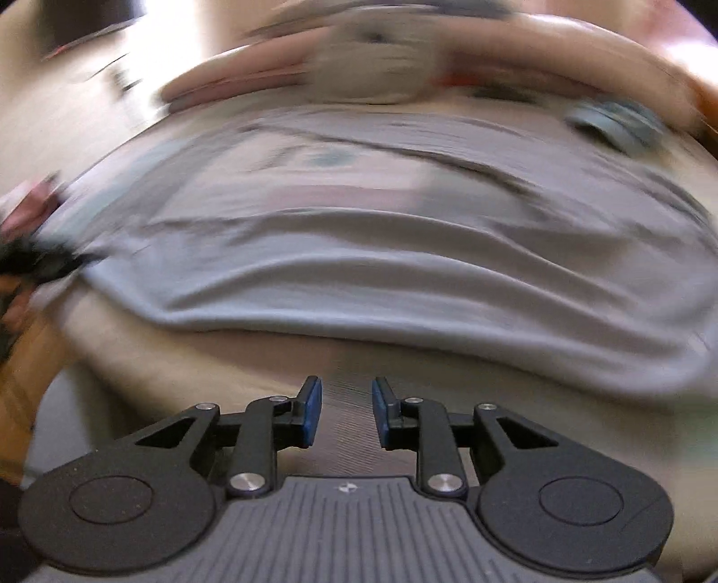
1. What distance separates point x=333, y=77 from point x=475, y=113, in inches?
12in.
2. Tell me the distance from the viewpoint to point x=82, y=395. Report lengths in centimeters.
26cm.
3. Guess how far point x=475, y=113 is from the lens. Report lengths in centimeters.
49cm.
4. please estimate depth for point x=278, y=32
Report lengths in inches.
31in.
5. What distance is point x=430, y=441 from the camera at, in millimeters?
71mm.
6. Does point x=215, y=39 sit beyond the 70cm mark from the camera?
Yes.
